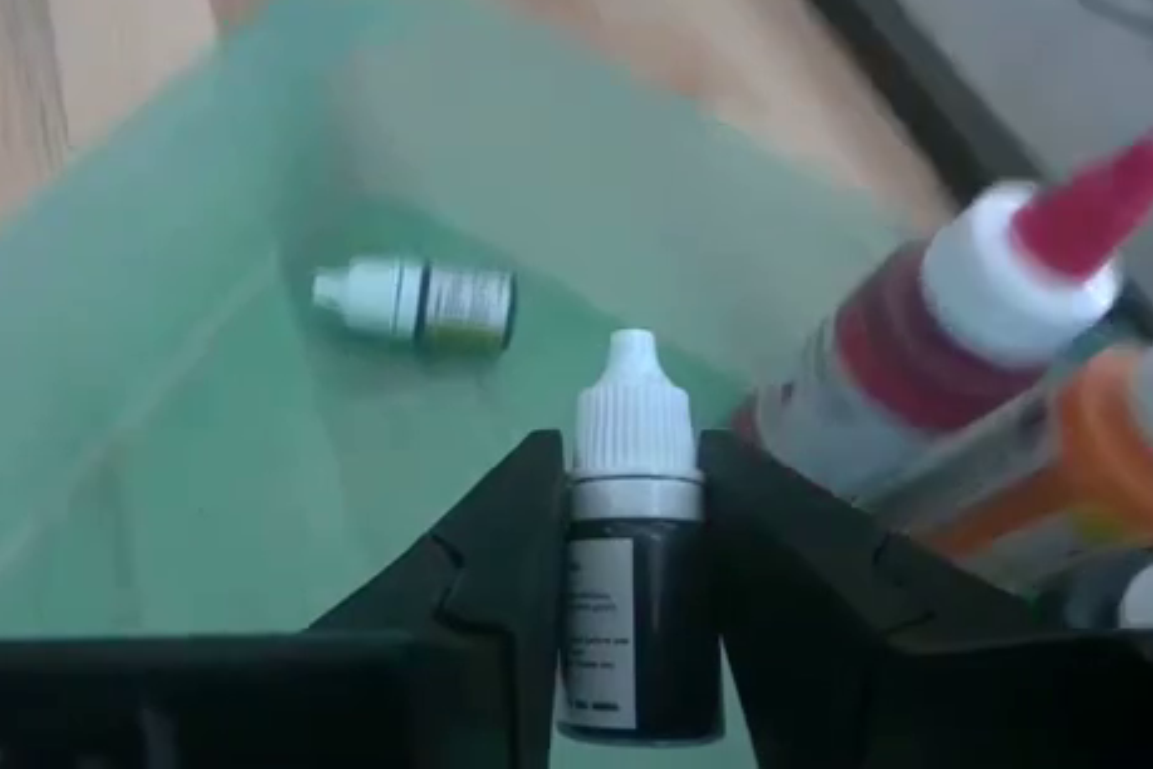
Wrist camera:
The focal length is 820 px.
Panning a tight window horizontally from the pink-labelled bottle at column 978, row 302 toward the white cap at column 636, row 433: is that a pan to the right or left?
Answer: Left
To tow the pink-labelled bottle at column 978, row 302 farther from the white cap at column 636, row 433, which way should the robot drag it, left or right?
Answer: Right
